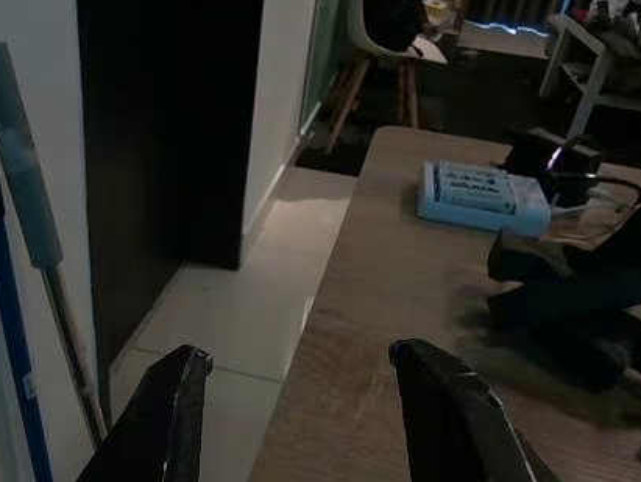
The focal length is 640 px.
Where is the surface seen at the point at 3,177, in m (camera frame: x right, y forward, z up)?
(-0.275, 0.537, 0.056)

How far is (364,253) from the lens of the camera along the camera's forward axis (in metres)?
0.39

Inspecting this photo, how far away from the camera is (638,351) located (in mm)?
307

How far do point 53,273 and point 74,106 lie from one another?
0.690 feet

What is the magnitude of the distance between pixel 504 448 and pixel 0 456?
2.381 feet

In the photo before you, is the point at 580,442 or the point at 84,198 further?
the point at 84,198

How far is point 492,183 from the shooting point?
0.47m

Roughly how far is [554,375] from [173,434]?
0.27 m

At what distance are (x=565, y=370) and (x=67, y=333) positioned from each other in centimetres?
46.9

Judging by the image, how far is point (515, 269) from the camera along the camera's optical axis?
358 mm

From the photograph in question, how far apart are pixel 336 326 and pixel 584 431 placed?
4.62 inches

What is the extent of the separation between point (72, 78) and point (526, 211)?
19.11 inches

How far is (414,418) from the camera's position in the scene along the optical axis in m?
0.10

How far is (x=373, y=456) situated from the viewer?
239mm

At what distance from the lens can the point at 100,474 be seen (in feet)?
0.24

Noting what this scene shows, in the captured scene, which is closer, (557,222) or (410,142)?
(557,222)

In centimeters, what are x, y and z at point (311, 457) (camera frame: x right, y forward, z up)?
(-0.4, 23.7, -8.2)

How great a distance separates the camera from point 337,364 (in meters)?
0.29

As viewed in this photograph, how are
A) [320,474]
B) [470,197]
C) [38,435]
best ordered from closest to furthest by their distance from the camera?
[320,474] → [470,197] → [38,435]

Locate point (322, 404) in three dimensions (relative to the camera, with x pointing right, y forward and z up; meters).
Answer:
(0.000, 0.265, -0.068)

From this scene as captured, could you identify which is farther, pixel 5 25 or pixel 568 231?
pixel 5 25

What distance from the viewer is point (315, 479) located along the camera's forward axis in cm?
22.7

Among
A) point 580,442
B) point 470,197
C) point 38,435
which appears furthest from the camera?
point 38,435
